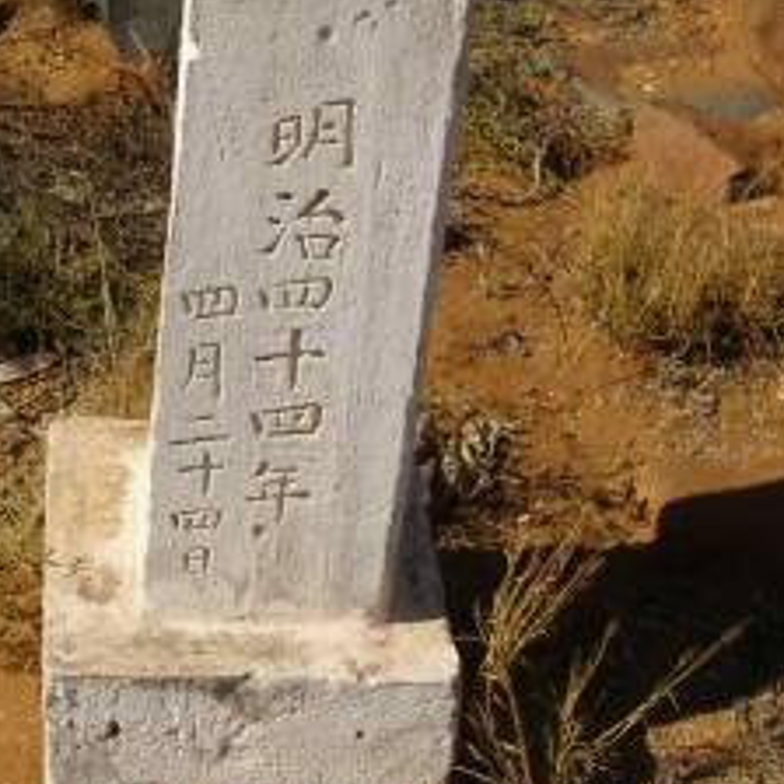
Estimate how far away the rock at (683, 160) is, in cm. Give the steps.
Endpoints: (635, 109), (739, 199)
Physical size ~ 37.1 cm
Size in pixels = sqrt((739 - 635)**2 + (199 - 109)**2) = 138 px
Focal length ~ 2110 px
Distance from the camera = focal length * physical size / size in pixels = 2110 * 37.1 / 138 = 567.3 cm
